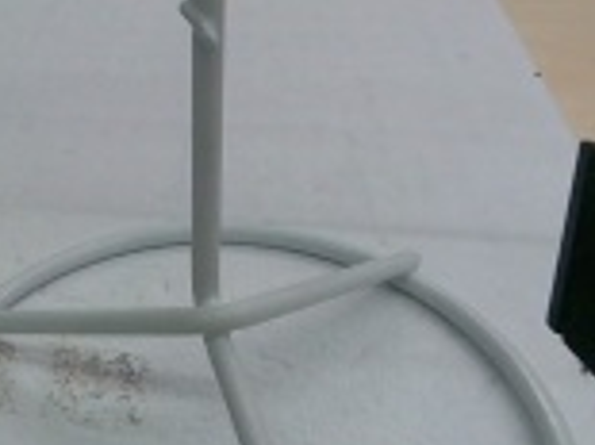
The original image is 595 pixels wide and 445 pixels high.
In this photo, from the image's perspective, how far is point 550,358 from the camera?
0.695 feet

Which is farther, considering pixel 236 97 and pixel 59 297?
pixel 236 97

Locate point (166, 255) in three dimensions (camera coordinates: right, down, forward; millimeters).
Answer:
(-36, 9, 232)

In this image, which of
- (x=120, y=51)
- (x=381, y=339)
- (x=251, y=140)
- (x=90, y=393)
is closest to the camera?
(x=90, y=393)

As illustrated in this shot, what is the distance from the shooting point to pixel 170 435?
0.596 ft

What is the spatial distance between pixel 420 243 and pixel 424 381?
0.052 m

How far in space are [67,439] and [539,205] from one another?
15.4 centimetres

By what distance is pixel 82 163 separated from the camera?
10.47 inches

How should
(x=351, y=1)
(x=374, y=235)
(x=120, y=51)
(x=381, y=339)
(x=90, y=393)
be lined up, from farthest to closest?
(x=351, y=1)
(x=120, y=51)
(x=374, y=235)
(x=381, y=339)
(x=90, y=393)

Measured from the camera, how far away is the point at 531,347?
21.4cm

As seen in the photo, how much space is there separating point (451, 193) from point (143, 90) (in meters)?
0.117

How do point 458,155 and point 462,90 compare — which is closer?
point 458,155

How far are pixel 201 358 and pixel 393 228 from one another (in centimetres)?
7.5

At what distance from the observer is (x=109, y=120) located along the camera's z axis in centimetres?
28.9

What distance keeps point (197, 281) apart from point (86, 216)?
0.284ft

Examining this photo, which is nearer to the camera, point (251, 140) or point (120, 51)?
point (251, 140)

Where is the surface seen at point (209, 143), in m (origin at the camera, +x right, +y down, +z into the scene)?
(-0.016, -0.014, 0.152)

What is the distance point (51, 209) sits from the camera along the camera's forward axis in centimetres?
24.4

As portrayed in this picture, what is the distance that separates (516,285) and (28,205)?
5.36 inches

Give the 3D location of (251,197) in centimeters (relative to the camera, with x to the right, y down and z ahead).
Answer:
(-1.4, -0.8, 25.6)

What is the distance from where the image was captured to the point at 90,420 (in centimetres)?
18.2

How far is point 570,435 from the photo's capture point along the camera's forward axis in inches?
7.47

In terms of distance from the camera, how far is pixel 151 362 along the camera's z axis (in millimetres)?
198
